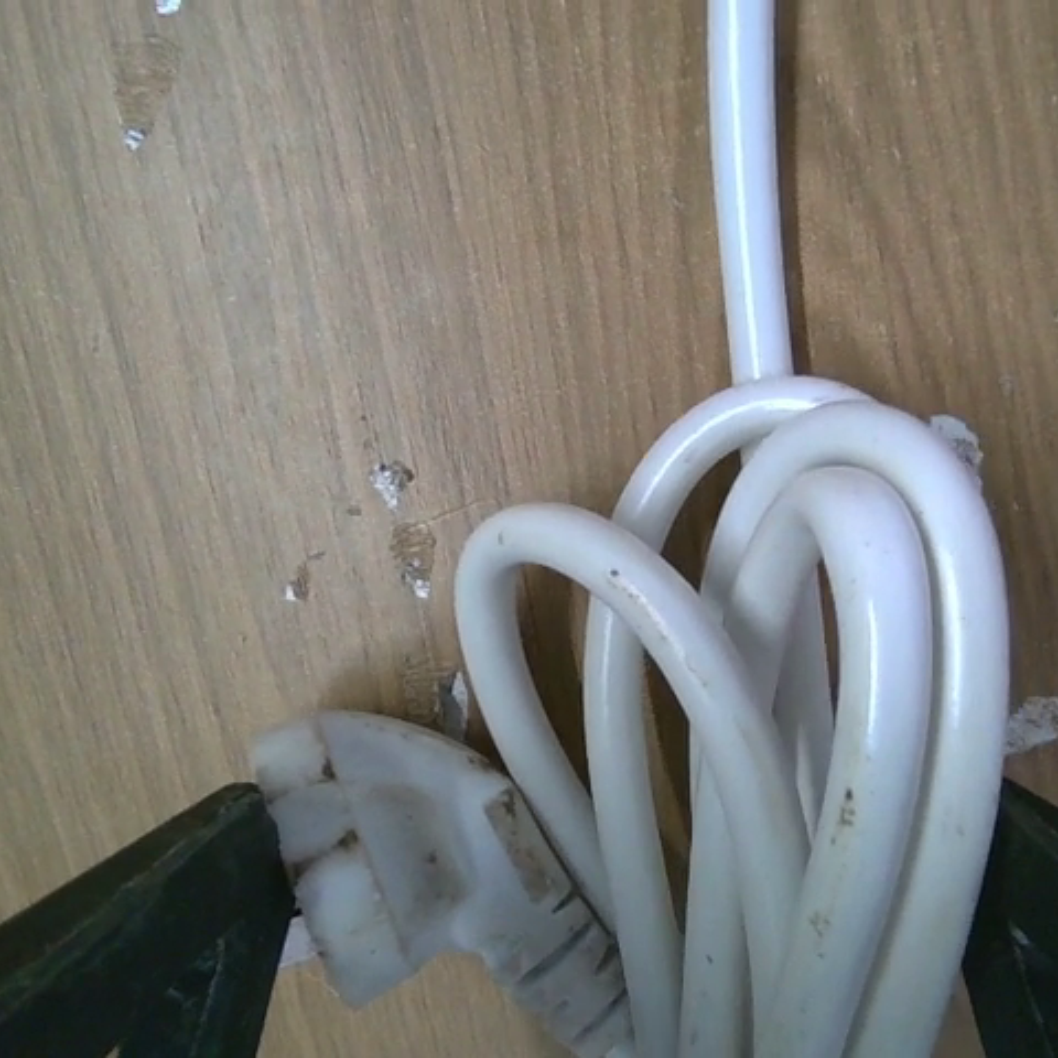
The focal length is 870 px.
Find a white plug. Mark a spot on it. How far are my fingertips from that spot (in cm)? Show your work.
Where the fingertips would meet: pixel (620, 829), depth ≈ 9.6 cm
White plug: pixel (404, 860), depth ≈ 9.8 cm
Forward = object depth − fingertip depth = 9.8 − 9.6 = 0.2 cm
Right of the fingertips ≈ -2.5 cm
Down from the fingertips ≈ 0.5 cm
Total distance = √(forward² + right² + down²) = √(0.2² + (-2.5)² + 0.5²) = 2.6 cm
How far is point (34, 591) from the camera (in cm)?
12.2
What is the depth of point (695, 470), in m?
0.099
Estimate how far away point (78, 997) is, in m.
0.060
